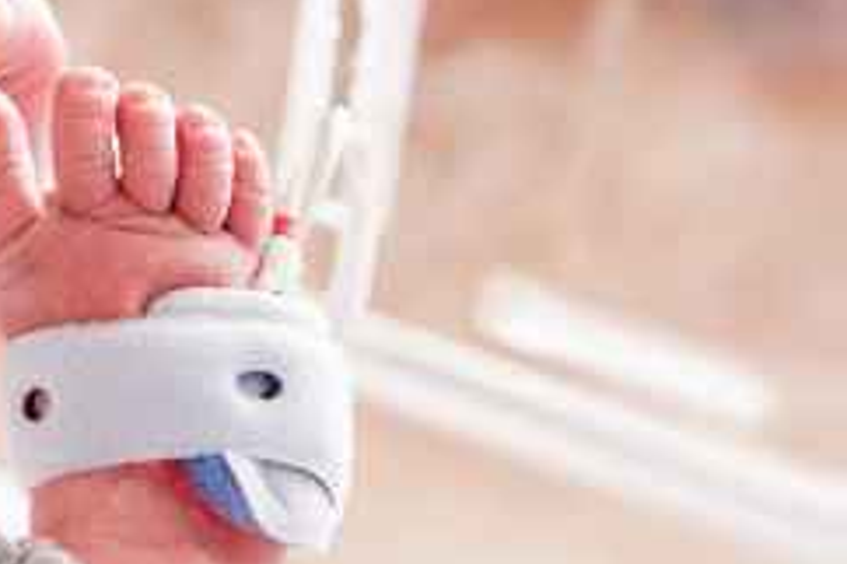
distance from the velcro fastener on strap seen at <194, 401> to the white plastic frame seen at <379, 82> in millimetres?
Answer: approx 62 mm
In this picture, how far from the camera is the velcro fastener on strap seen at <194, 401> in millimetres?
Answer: About 421 mm from the camera.
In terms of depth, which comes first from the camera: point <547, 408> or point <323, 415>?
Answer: Point <323, 415> is closest.
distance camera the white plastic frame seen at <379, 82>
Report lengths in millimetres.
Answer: Around 461 mm.
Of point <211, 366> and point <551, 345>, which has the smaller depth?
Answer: Point <211, 366> is nearer.
